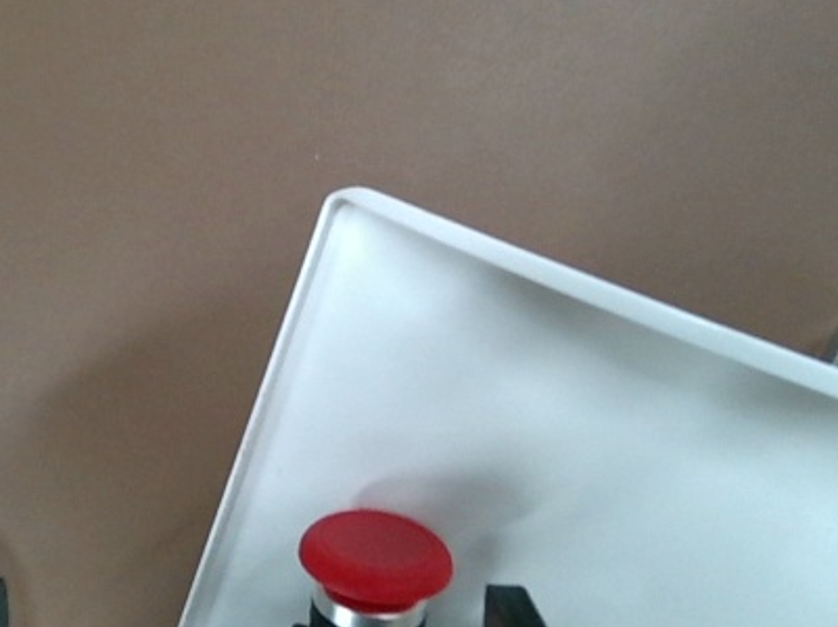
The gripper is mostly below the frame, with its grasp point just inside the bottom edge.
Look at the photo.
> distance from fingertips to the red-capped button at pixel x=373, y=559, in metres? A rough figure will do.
~0.04 m
